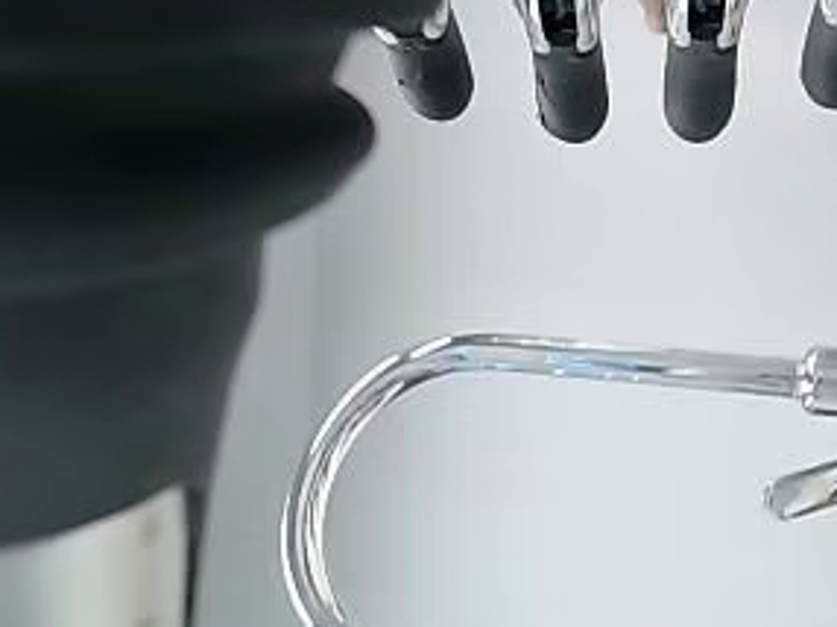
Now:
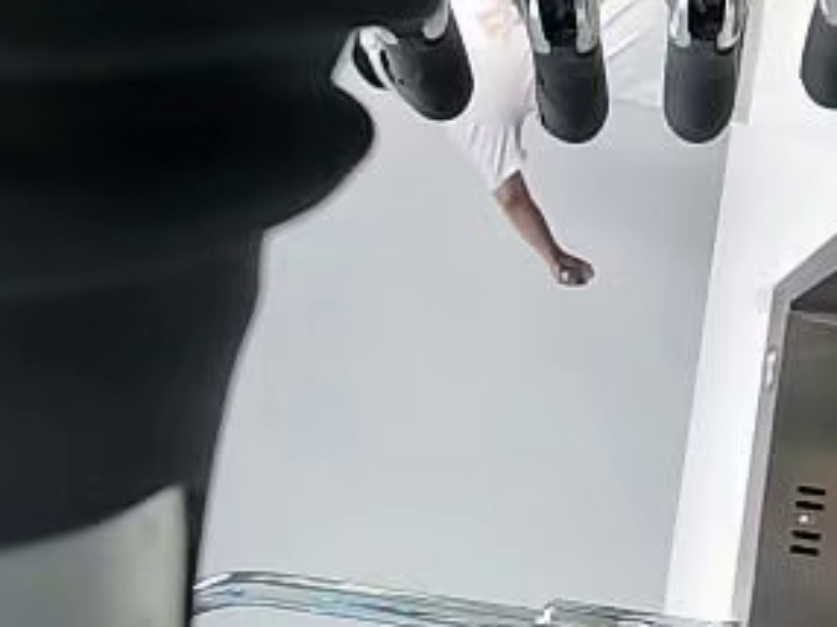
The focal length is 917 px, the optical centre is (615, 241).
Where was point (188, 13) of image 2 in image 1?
on the gripper
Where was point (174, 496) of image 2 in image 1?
on the gripper
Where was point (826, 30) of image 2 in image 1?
on the gripper
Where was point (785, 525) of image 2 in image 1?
out of view
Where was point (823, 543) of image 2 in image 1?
out of view
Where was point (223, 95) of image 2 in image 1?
on the gripper
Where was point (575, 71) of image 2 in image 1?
on the gripper
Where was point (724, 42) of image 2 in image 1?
on the gripper
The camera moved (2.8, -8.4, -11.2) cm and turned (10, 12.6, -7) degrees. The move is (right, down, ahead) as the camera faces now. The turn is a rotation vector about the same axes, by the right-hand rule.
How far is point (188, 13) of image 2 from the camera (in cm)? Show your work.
Same point in image 1: it moves with the camera, so can't triangulate
Depth ≈ 5.3 cm
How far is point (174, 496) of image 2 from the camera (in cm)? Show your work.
Same point in image 1: it moves with the camera, so can't triangulate
Depth ≈ 6.5 cm
